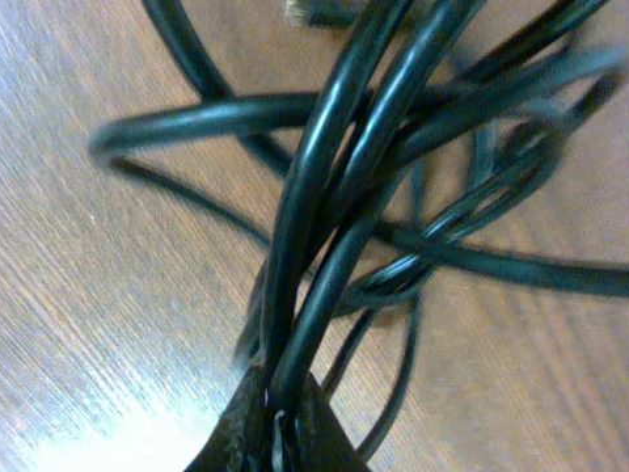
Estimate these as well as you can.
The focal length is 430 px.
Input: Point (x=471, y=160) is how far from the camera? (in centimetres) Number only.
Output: 19.0
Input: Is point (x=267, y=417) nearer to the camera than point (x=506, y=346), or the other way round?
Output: point (x=267, y=417)
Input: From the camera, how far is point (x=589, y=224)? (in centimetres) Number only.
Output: 21.1
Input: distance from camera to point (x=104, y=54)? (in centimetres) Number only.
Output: 15.7
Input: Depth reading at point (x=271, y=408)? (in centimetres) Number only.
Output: 7.4
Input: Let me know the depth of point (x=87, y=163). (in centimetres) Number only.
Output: 16.0
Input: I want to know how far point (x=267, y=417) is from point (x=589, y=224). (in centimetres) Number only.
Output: 20.1
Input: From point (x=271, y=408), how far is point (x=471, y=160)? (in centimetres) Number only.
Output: 15.3
